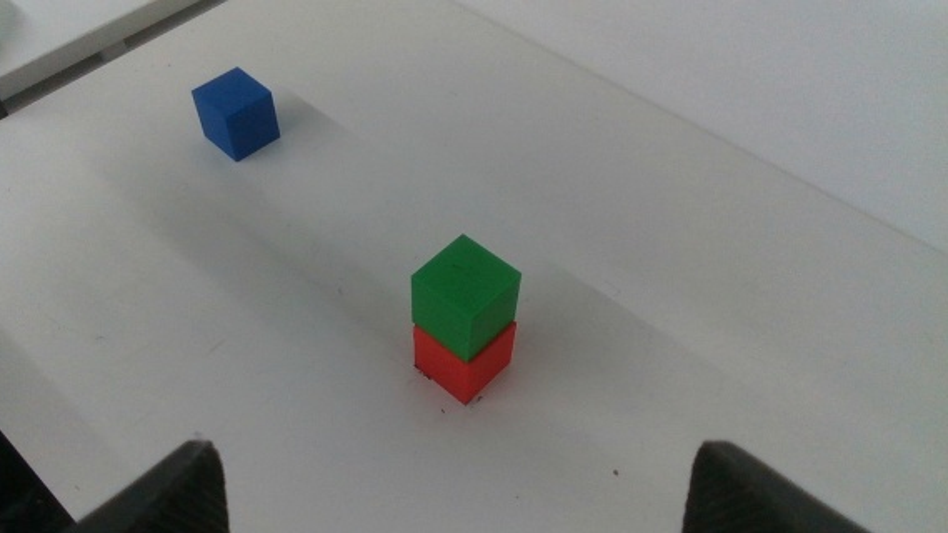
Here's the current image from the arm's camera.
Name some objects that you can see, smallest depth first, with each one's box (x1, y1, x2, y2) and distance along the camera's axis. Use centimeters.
1. green cube: [412, 235, 521, 361], 45.5 cm
2. red cube: [413, 321, 516, 405], 50.7 cm
3. blue cube: [192, 68, 280, 162], 63.5 cm

